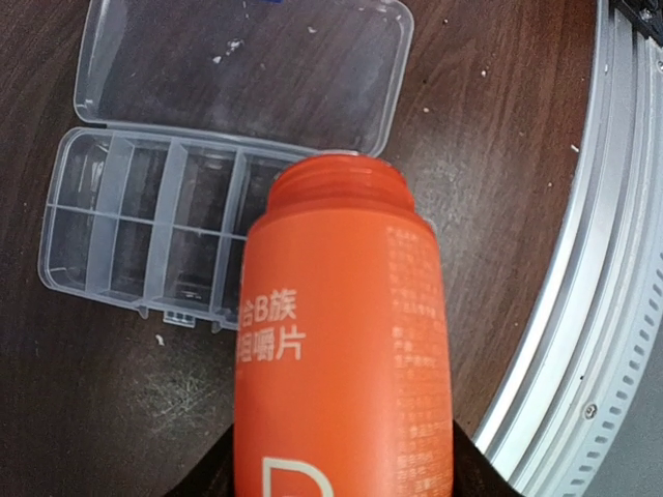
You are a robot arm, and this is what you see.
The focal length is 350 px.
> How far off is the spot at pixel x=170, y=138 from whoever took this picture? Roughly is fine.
12 cm
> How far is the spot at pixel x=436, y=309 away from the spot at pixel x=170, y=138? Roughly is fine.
11 cm
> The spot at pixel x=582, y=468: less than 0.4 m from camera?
Yes
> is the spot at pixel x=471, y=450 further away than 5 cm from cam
Yes
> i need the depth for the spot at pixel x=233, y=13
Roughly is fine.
13 cm
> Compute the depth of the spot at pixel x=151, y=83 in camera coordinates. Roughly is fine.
12 cm
